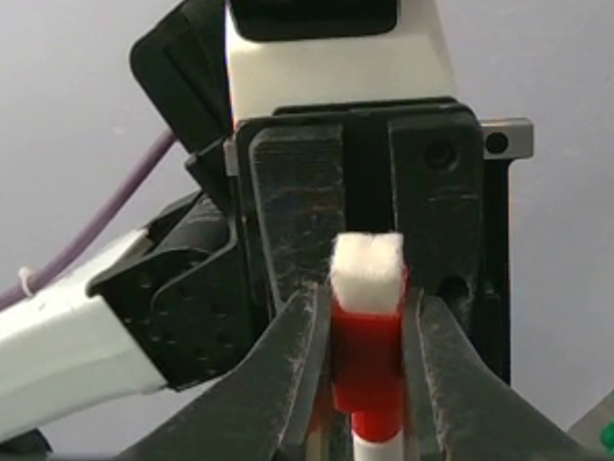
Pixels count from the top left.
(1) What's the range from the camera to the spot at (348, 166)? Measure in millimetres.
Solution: 218 millimetres.
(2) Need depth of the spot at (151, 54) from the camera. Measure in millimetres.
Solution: 294 millimetres.
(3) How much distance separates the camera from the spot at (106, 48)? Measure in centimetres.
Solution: 68 centimetres.
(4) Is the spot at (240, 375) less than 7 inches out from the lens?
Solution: Yes.
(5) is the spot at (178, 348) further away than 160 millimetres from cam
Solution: Yes.
